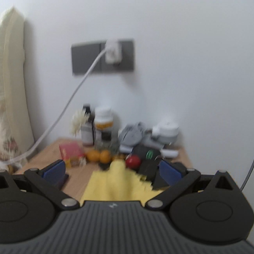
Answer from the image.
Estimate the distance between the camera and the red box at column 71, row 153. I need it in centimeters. 29.8 cm
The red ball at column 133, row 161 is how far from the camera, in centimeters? 27.2 cm
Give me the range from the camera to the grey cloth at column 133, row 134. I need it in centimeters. 31.4 cm
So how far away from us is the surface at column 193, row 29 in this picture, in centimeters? 26.7 cm
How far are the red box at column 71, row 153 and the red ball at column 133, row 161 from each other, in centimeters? 13.4 cm
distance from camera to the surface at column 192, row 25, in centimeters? 26.4 cm
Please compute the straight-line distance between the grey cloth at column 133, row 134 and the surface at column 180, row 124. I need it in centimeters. 13.3 cm
